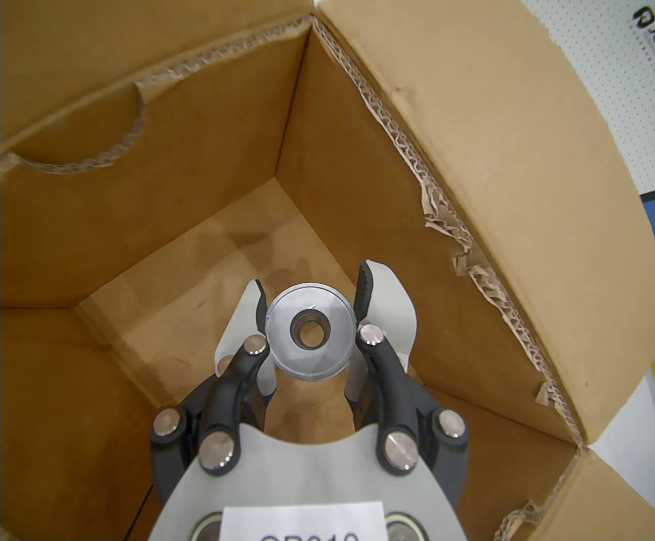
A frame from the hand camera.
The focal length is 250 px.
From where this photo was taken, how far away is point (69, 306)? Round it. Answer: 0.19 m
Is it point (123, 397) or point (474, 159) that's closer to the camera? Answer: Point (474, 159)
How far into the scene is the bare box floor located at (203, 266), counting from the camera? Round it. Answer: 0.23 m
